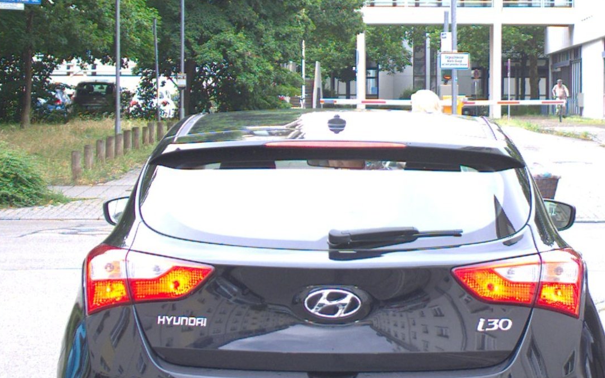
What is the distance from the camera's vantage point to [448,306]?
568 centimetres

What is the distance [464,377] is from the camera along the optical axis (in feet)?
18.7

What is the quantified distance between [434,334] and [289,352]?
17.0 inches

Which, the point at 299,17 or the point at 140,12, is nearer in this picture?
the point at 140,12

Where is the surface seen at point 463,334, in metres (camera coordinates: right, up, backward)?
(0.47, -0.42, -5.60)

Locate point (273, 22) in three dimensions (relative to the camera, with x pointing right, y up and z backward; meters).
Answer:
(-0.91, 5.09, -59.30)

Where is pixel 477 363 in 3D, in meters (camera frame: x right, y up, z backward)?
(0.51, -0.51, -5.65)

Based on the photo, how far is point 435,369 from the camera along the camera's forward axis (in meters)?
5.73

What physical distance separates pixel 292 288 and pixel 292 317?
8 cm

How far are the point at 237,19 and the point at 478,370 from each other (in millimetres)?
52738

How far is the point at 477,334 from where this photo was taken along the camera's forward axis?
5627 millimetres

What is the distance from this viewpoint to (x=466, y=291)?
5.72 m

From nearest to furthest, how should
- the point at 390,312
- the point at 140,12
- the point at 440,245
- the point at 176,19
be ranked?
the point at 390,312 < the point at 440,245 < the point at 140,12 < the point at 176,19

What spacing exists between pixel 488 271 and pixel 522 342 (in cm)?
24

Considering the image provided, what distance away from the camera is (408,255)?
18.9ft

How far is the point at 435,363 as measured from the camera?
565cm

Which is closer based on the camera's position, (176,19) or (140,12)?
(140,12)

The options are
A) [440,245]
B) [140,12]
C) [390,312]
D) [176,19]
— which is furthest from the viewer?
[176,19]

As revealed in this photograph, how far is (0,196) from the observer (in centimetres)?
2630

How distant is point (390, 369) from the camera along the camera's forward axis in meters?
5.67

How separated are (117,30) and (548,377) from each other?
4910 cm

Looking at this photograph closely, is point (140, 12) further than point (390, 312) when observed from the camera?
Yes

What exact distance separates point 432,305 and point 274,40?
2106 inches
